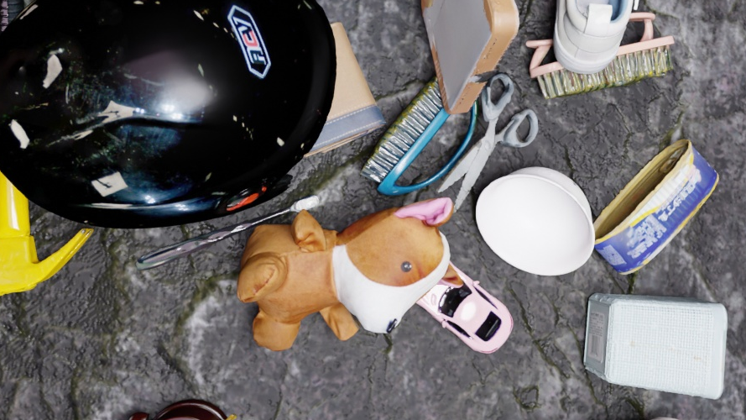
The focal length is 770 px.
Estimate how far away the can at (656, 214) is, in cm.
77.8
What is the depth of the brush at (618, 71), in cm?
79.1
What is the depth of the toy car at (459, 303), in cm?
75.6
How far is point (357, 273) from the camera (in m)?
0.623
